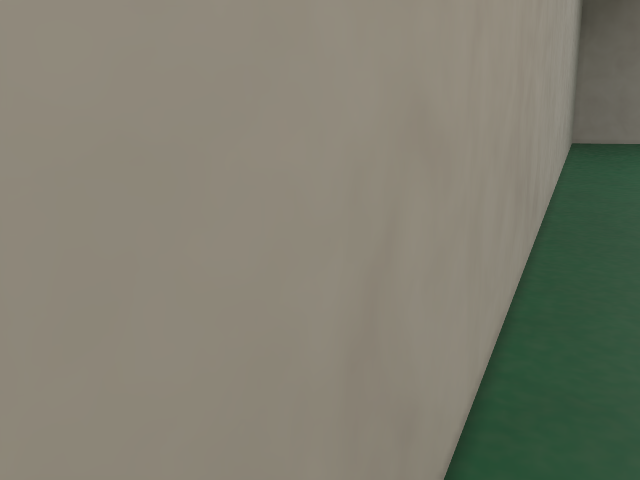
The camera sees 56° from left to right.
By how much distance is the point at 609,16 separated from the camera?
8.274 m

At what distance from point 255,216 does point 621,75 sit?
9330mm

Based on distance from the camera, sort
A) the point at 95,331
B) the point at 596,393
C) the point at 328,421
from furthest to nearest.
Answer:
the point at 596,393 → the point at 328,421 → the point at 95,331

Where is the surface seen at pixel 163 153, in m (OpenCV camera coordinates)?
(-0.074, -0.041, 0.285)

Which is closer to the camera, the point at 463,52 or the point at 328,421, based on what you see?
the point at 328,421

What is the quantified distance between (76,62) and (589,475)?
1.112 meters

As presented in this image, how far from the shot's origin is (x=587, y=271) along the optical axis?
2.298 metres

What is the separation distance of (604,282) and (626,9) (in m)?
7.547

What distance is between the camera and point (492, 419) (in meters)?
1.247

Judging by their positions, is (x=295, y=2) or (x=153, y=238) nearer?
(x=153, y=238)

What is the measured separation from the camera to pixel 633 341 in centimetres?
163.3

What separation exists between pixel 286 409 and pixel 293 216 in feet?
0.458

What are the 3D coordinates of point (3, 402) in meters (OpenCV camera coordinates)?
(-0.113, 0.058, 0.214)

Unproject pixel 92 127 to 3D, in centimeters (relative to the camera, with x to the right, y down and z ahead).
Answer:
(-9.2, -4.6, 24.3)

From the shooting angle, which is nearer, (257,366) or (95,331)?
(95,331)

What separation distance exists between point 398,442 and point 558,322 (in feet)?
3.956

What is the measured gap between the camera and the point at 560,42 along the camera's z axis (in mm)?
3606

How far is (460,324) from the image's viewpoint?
1092mm

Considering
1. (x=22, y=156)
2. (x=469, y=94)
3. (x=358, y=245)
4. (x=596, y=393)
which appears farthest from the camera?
(x=596, y=393)

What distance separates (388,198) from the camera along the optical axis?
24.59 inches

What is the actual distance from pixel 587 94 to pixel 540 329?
25.961 ft

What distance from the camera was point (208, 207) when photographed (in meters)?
0.323

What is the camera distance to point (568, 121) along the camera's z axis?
6.380 metres
